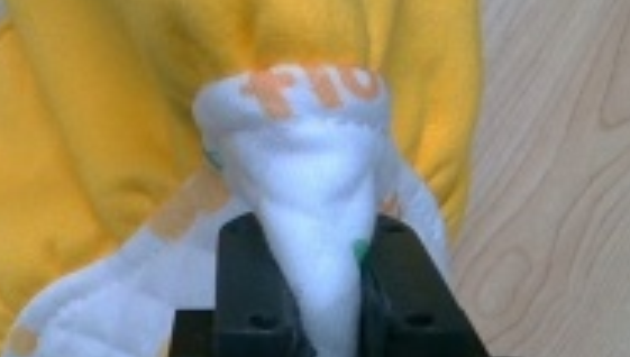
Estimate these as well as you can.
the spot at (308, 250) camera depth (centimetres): 9.0
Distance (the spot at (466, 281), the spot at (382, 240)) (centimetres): 14.2
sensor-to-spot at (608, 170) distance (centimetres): 25.0
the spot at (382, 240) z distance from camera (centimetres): 9.7
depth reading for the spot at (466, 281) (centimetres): 23.2
